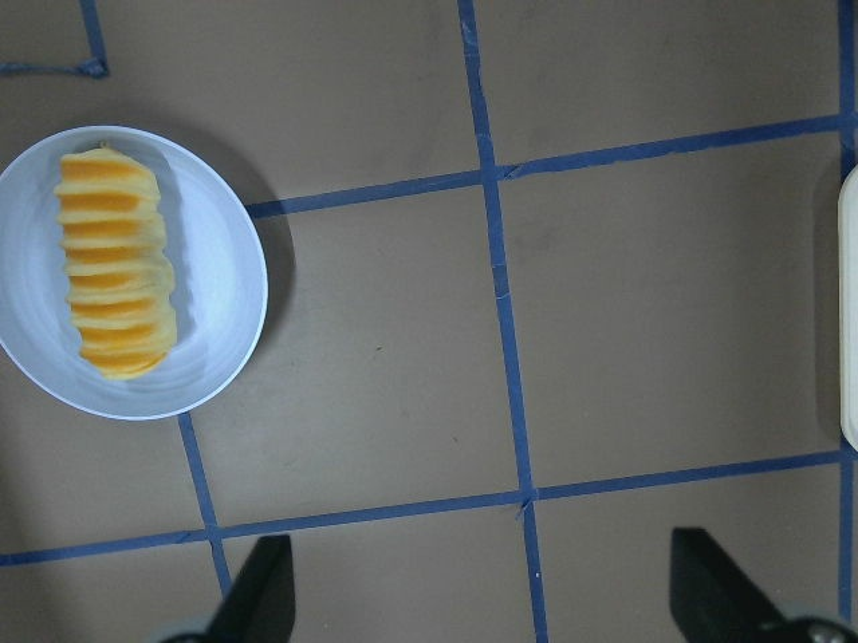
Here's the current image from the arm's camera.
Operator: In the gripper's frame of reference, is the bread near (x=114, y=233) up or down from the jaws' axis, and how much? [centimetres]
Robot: up 8.7 centimetres
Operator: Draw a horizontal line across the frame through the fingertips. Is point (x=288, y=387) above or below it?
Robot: above
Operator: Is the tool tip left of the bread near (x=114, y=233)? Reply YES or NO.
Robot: NO
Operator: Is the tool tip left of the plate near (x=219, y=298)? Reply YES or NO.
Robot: NO
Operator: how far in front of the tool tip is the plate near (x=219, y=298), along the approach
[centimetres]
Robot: 29.0 centimetres
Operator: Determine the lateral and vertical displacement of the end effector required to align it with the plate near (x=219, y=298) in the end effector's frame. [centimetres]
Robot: left 16.4 centimetres; up 4.3 centimetres
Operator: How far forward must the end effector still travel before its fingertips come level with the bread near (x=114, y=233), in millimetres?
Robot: 244 millimetres
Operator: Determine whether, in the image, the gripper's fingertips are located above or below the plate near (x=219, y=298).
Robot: below
